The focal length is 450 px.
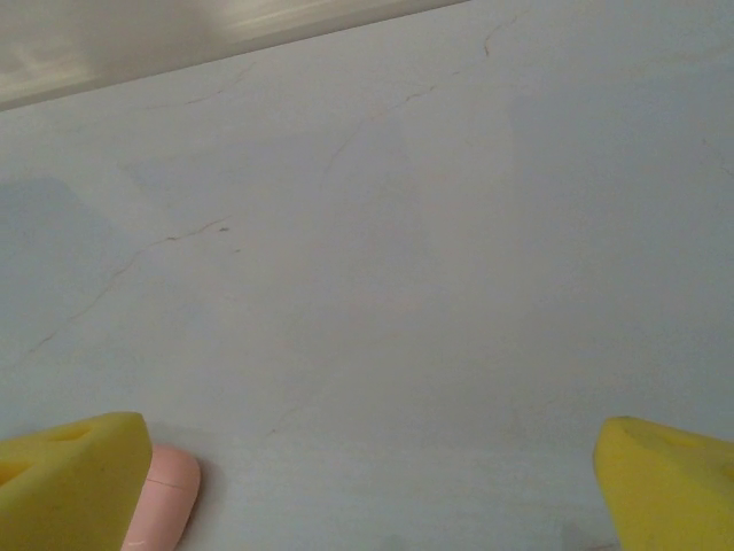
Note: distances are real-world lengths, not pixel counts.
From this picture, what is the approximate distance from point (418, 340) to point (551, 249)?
0.250ft

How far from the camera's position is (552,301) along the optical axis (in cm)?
19.6

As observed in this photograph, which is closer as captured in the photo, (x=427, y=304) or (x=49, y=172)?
(x=427, y=304)

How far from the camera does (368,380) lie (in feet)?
0.66

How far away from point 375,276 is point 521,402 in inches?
3.68

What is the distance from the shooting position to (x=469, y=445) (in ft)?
0.57

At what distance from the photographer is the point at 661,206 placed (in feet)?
0.68

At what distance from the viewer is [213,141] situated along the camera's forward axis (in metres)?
0.35

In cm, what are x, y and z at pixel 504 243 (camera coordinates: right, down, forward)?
(6.8, -1.5, 22.1)

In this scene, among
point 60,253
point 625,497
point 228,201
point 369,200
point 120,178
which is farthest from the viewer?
point 120,178

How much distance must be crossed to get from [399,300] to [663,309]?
11.1 cm

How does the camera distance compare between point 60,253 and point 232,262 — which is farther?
point 60,253

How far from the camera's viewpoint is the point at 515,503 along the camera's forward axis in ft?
0.52

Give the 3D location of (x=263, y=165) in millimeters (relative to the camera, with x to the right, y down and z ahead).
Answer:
(-71, -77, 317)

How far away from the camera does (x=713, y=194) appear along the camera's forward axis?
0.664ft

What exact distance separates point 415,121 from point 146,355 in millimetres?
217

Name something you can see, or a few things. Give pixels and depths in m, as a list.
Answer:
- pink charging case (161,499): 0.176 m

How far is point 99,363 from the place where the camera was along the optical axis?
0.26 metres
